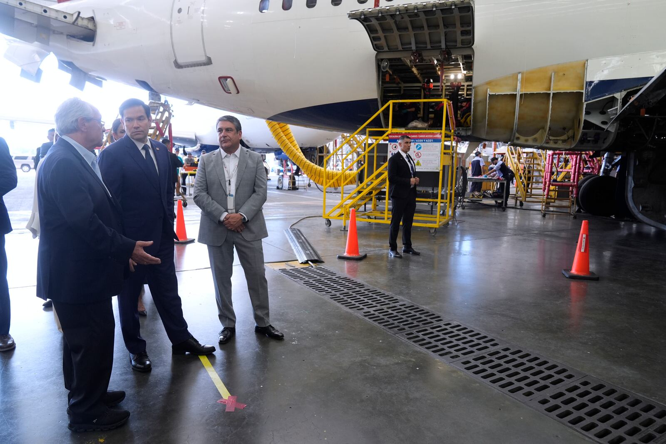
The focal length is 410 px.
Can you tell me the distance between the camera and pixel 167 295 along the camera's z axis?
288cm

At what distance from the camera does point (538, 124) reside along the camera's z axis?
21.4ft

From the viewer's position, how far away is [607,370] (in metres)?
2.81

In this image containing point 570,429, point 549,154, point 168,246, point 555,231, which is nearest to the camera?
point 570,429

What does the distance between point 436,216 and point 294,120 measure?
3750 millimetres

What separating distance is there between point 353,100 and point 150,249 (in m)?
5.13

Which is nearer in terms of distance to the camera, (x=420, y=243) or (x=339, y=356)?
(x=339, y=356)

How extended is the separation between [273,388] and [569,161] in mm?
19261

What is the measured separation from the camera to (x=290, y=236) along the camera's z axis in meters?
7.48

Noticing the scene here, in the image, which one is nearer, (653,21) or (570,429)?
(570,429)

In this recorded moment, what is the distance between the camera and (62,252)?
2.04 meters

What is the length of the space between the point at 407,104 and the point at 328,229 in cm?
299

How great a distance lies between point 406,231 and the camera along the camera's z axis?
20.5 feet

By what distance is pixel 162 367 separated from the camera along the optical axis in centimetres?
279

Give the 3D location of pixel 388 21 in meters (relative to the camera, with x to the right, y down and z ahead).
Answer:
(0.76, -2.74, 5.62)

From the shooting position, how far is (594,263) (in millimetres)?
5957

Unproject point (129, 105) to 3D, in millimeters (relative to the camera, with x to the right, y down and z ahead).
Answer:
(-1362, -778, 2754)

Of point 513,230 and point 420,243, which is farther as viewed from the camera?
point 513,230

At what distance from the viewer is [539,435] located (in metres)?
2.11

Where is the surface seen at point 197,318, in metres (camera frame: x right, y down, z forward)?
(-1.20, 0.86, 3.66)

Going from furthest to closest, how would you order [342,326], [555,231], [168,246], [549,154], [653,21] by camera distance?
[549,154] → [555,231] → [653,21] → [342,326] → [168,246]

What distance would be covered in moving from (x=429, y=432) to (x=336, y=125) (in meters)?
7.01

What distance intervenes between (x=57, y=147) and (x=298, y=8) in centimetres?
537
